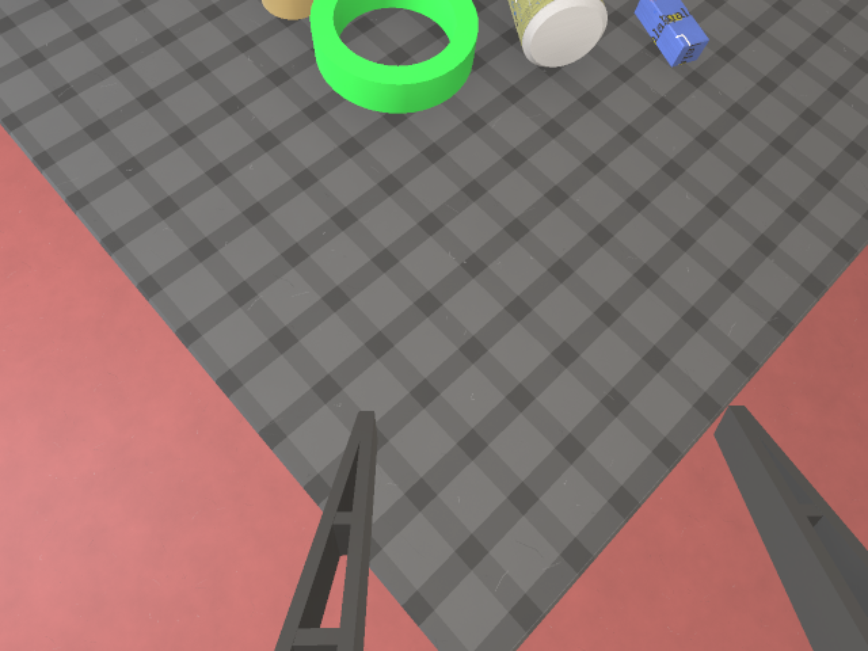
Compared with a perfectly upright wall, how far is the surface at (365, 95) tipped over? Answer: 0 deg
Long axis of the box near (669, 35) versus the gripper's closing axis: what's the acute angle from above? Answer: 69 deg
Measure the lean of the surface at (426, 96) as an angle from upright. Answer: 0 deg
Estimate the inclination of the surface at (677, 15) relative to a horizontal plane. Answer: 0 deg
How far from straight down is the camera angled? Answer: 21 deg
